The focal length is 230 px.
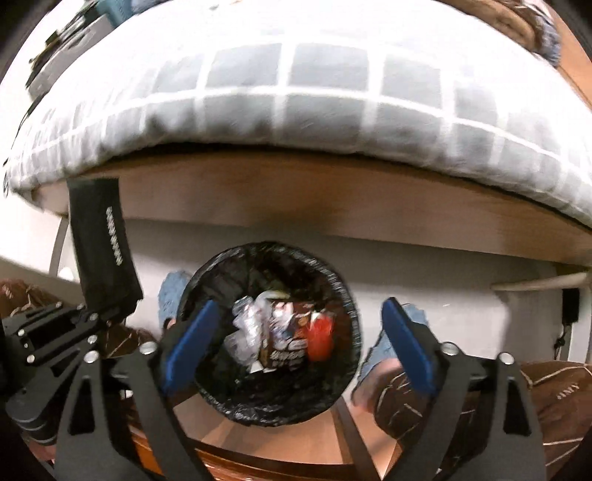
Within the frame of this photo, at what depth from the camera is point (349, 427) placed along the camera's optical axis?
0.971 feet

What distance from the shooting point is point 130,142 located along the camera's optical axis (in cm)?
12.3

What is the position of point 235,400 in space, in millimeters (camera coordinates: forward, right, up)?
(278, -101, -244)

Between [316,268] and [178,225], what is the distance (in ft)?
1.645

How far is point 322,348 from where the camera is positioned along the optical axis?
378 mm

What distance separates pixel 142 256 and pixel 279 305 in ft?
1.651

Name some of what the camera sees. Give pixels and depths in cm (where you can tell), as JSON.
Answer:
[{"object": "black bag", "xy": [348, 296], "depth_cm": 30.5}, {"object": "wrapper", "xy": [102, 237]}]

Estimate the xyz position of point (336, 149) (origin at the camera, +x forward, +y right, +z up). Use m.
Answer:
(0.137, 0.022, 0.059)

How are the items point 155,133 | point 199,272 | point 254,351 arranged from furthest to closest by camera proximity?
point 254,351
point 199,272
point 155,133

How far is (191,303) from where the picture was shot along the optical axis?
1.068ft

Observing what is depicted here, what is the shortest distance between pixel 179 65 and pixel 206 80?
0.033 meters

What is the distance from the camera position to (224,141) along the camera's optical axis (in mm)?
138

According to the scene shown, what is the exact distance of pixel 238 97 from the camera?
0.108 m

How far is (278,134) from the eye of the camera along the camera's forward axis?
4.94 inches

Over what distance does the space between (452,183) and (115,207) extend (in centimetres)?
30.6

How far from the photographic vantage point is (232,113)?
0.114 meters

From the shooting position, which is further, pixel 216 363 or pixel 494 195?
pixel 216 363

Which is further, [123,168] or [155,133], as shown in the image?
[123,168]
